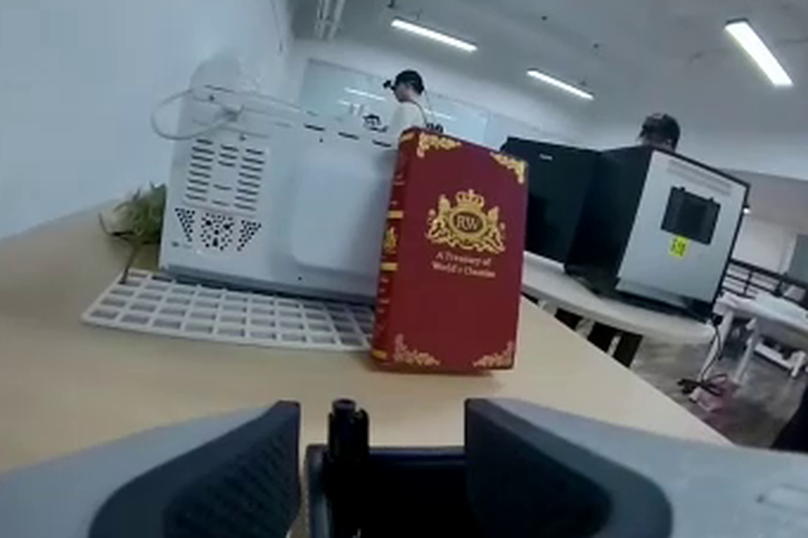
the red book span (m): 0.280
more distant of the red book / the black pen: red book
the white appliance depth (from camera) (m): 0.448
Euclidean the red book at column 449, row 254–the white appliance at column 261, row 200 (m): 0.246
